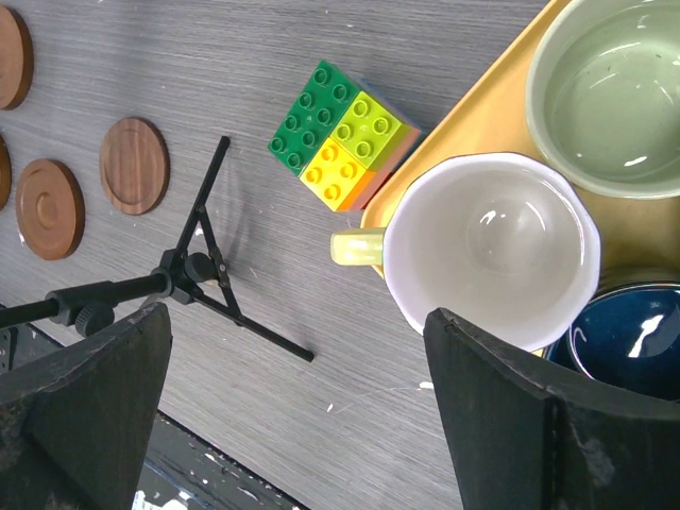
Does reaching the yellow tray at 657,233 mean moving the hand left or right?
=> right
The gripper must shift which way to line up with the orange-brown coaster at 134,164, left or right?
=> left
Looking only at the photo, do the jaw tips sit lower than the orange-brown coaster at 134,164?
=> yes
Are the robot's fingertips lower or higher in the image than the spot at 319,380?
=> higher
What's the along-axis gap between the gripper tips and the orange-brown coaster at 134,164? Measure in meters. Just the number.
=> 0.261
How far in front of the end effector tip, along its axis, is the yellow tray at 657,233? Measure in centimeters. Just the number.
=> 8.5
